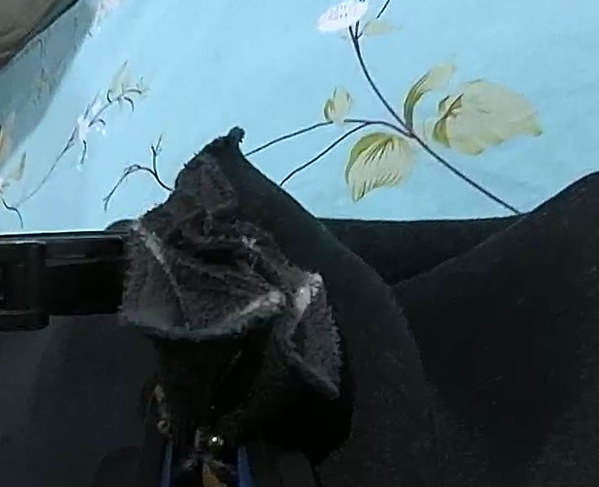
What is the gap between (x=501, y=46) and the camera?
0.607 ft

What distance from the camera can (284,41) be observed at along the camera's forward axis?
265 millimetres

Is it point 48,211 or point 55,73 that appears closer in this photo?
point 48,211

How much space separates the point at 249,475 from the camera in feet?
0.29

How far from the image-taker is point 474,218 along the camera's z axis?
0.16 meters

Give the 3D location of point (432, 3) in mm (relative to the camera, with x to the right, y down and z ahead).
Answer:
(65, -108, 217)

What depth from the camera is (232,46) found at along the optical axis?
0.957 feet

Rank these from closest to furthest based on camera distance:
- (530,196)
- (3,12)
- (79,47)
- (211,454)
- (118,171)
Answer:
1. (211,454)
2. (530,196)
3. (118,171)
4. (79,47)
5. (3,12)

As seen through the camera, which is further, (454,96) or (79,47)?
(79,47)

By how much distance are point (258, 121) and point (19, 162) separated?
0.988 ft

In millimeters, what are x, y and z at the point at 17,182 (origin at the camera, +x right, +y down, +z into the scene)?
(-247, -57, 412)

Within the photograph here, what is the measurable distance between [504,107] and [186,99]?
7.51 inches

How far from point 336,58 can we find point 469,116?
83 mm

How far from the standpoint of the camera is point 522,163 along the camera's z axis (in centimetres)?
15.9

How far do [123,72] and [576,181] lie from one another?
12.84 inches

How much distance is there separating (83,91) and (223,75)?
0.18m

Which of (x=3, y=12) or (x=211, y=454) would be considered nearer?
(x=211, y=454)

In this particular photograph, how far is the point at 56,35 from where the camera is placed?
48.2 cm

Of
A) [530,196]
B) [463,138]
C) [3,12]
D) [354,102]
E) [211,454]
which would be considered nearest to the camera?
[211,454]

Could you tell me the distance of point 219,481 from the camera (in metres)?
0.10

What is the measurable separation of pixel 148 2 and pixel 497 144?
0.32 metres

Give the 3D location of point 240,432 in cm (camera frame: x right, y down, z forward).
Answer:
(-1.1, 3.7, 9.8)

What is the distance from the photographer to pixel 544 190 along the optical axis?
0.15 meters
